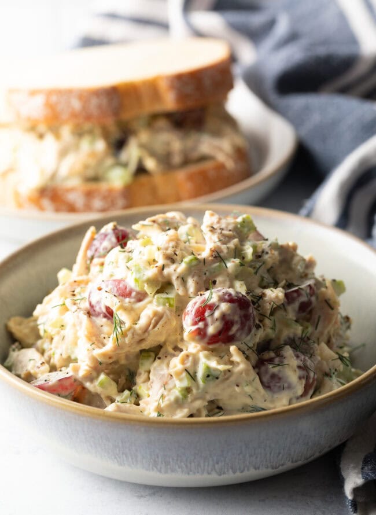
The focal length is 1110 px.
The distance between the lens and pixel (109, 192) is 560 millimetres.
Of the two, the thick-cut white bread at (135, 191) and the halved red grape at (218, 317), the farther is the thick-cut white bread.
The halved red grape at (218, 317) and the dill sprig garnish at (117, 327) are 33 millimetres apart.
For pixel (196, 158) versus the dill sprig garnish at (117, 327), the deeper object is pixel (196, 158).
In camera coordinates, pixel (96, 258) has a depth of 388 millimetres.
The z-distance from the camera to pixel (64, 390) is 349 millimetres.
